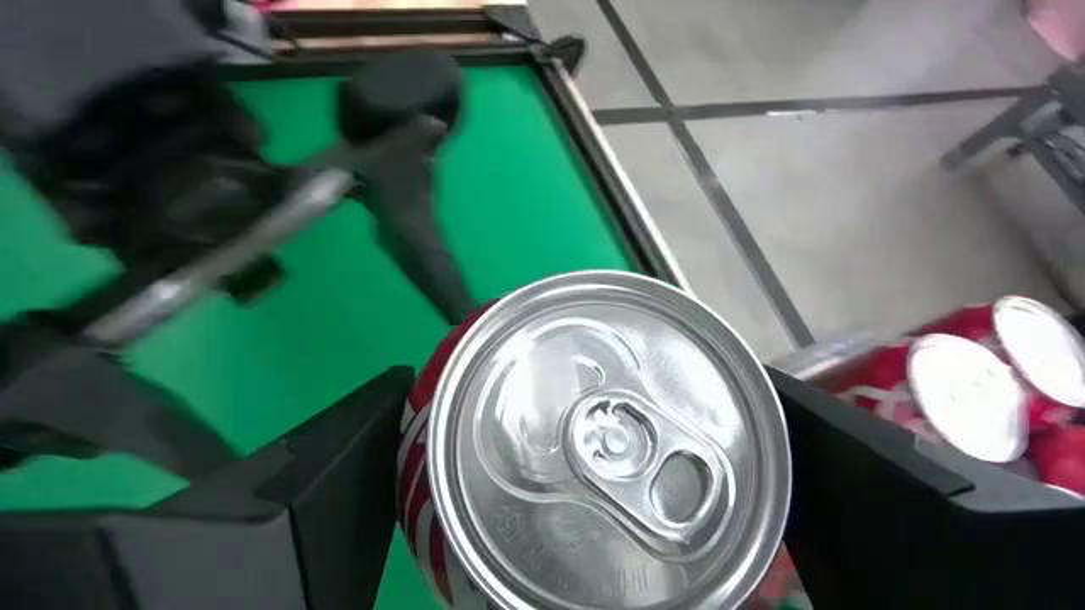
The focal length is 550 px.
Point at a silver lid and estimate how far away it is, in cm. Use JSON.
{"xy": [607, 456], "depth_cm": 7.7}
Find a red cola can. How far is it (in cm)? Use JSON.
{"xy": [1014, 324], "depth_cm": 25.4}
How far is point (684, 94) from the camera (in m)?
2.17
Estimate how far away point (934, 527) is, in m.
0.06
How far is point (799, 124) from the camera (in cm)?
229.9
